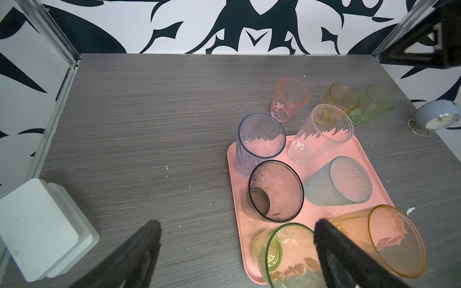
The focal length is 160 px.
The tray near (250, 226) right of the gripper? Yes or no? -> yes
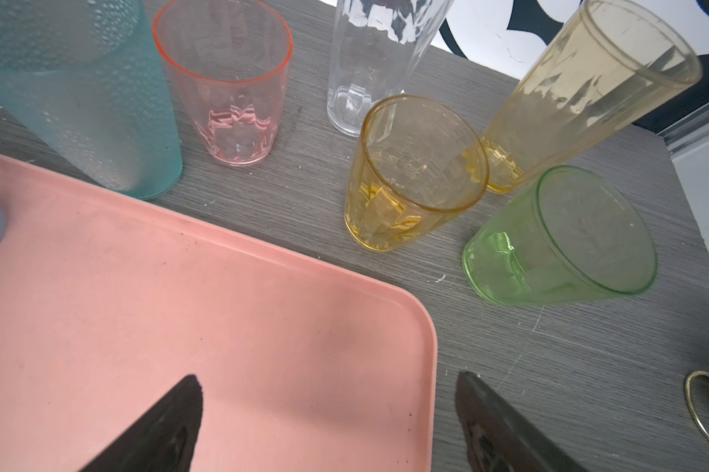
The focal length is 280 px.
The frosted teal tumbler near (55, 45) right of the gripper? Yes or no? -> no
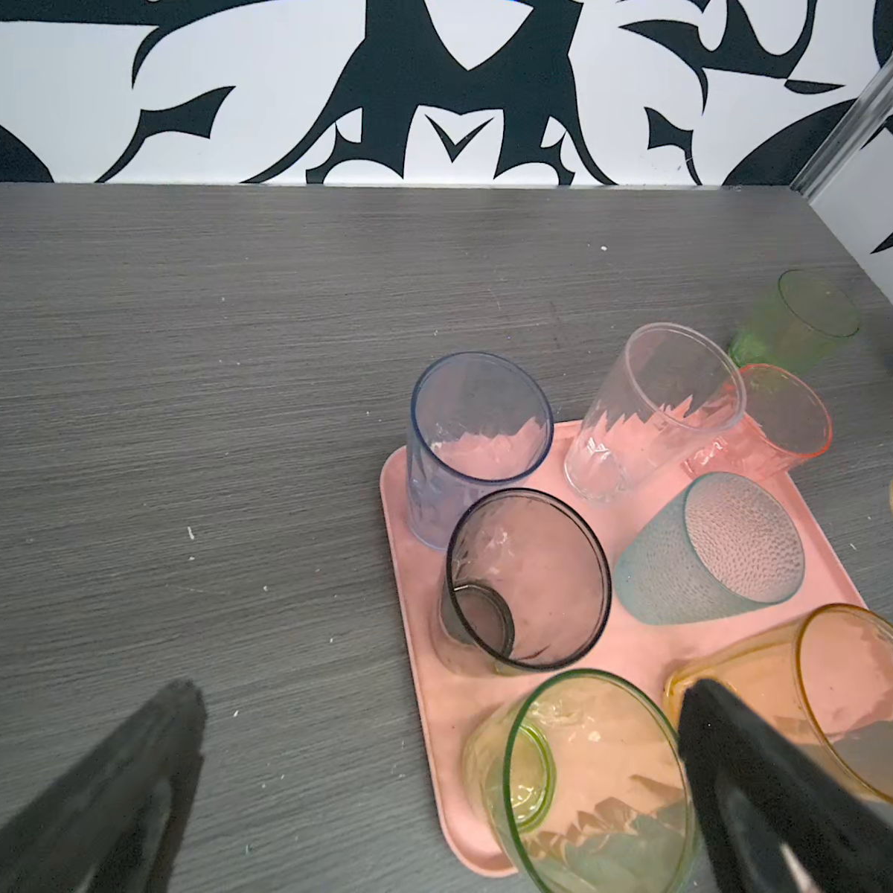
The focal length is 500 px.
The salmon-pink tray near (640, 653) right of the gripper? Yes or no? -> yes
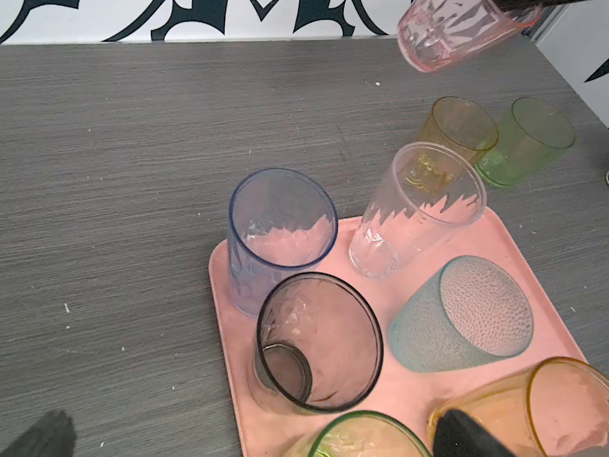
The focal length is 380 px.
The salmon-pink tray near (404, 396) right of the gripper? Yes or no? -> yes
